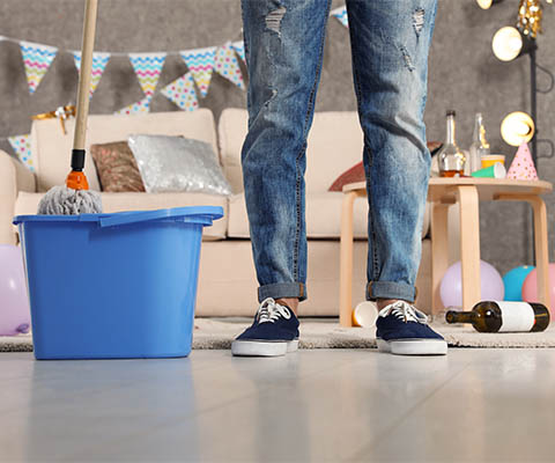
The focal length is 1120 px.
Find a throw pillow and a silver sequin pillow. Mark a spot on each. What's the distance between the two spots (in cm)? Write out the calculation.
Throw pillow: pixel (360, 170), depth: about 420.4 cm
Silver sequin pillow: pixel (177, 164), depth: about 434.9 cm
Gap in the image plane: about 69.9 cm
Depth gap = 434.9 - 420.4 = 14.5 cm
Total distance = sqrt(gap in the image plane^2 + depth gap^2) = sqrt(69.9^2 + 14.5^2) = 71.4 cm
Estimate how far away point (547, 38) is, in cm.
508.1
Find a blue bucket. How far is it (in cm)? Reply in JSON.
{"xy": [113, 280], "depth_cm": 235.0}
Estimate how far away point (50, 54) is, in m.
5.190
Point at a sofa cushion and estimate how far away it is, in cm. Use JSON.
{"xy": [142, 205], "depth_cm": 387.5}
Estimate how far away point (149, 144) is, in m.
4.419
